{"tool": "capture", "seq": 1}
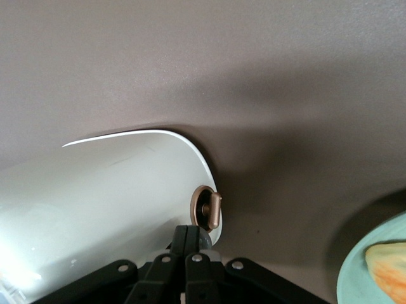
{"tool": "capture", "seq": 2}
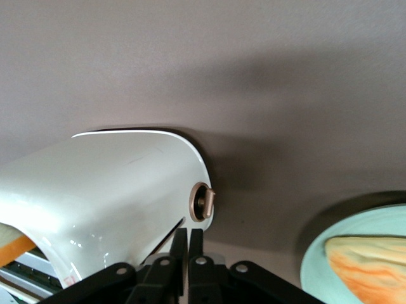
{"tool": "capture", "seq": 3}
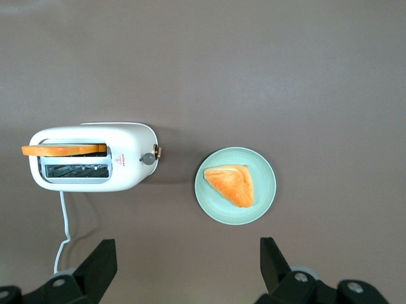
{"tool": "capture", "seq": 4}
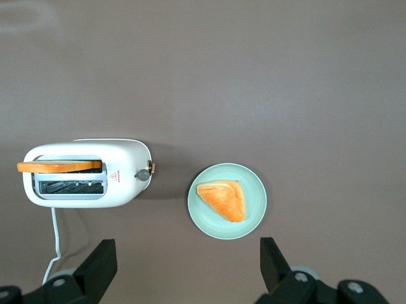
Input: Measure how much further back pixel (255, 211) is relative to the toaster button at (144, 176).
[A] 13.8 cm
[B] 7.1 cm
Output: A
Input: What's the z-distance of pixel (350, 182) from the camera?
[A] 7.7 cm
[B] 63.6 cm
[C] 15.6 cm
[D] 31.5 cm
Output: B
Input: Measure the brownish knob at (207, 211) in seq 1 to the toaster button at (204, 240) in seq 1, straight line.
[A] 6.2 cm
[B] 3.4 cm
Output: A
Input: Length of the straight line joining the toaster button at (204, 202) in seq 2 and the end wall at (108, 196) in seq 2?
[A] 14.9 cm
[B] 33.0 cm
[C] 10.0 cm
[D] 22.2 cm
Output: C
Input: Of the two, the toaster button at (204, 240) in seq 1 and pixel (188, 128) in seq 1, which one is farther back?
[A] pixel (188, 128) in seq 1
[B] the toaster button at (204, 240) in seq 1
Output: A
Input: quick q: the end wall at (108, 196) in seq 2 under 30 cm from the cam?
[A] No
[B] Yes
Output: B
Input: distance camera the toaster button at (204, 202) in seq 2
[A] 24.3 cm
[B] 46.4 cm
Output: A
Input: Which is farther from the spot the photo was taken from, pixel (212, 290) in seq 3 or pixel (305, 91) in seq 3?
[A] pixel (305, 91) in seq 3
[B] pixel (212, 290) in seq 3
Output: B
